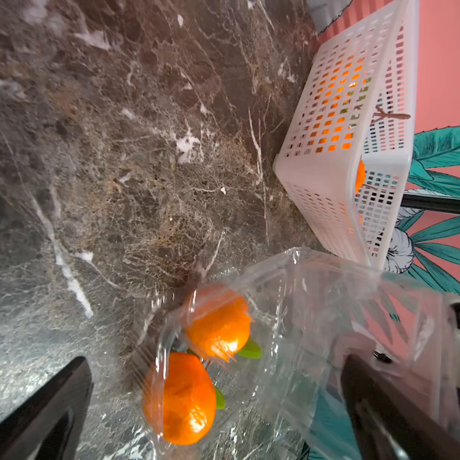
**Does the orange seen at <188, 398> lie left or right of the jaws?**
left

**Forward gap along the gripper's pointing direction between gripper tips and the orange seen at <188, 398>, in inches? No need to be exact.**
2in

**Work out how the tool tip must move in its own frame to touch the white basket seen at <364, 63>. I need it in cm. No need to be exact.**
16cm to the right, 11cm up, 25cm forward

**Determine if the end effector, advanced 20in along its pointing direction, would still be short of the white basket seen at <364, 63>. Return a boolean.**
false

